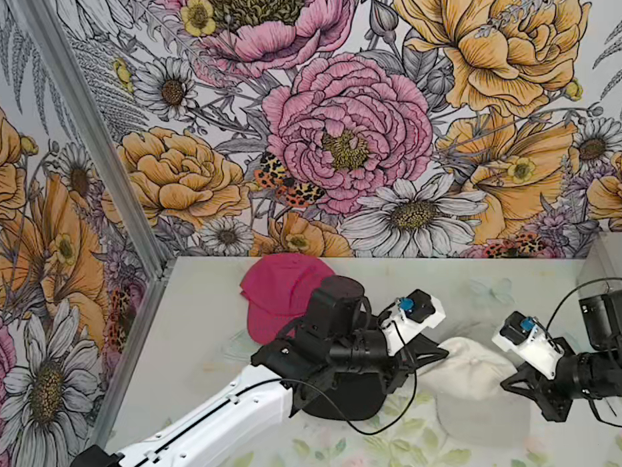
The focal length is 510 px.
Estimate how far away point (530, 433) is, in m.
0.947
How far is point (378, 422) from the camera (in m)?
0.965
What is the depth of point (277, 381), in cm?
56.0
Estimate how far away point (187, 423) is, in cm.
49.4
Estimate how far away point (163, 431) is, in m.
0.486
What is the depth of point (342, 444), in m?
0.941
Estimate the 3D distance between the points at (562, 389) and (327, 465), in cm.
45.8
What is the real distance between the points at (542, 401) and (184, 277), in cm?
90.7
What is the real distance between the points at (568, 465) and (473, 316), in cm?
37.2
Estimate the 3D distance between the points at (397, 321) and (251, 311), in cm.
59.3
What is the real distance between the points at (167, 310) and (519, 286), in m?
0.820
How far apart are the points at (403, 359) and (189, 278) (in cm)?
75.1
